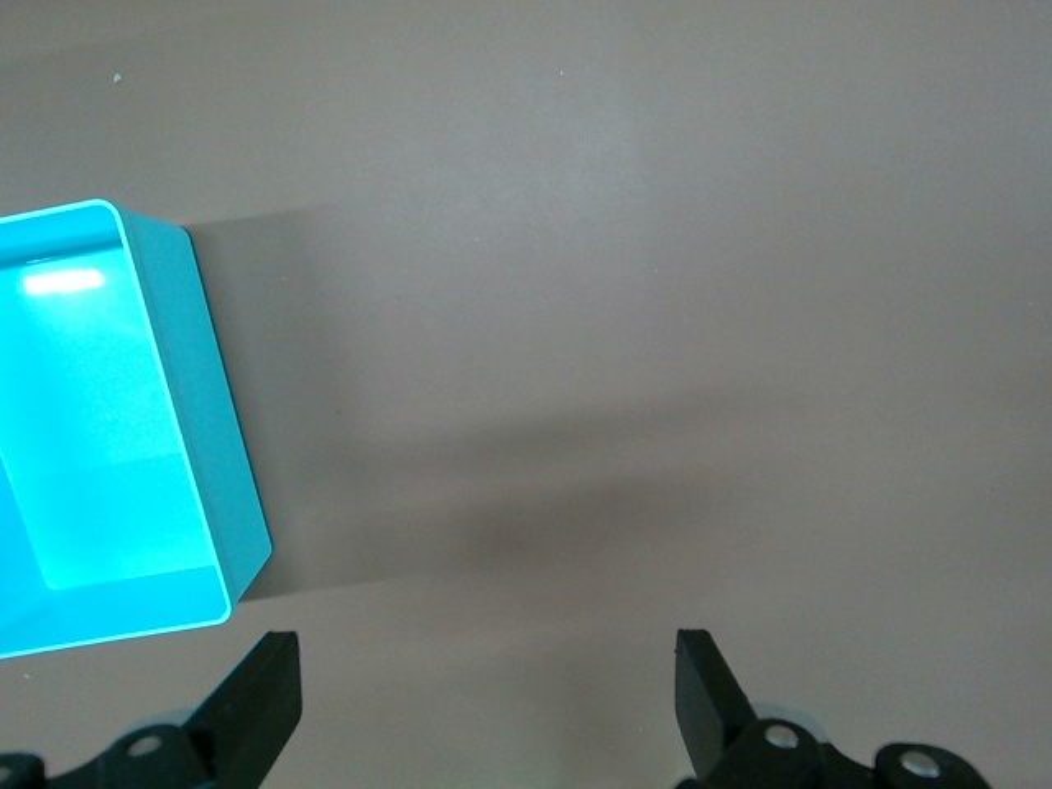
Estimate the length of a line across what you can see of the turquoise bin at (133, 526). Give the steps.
Physical size: about 32.6 cm
Opposite edges: (135, 214), (135, 635)
Size in the image = 635 - 214 = 421 px
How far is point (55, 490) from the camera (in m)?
0.57
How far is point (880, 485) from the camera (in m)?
0.56
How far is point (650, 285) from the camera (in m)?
0.53
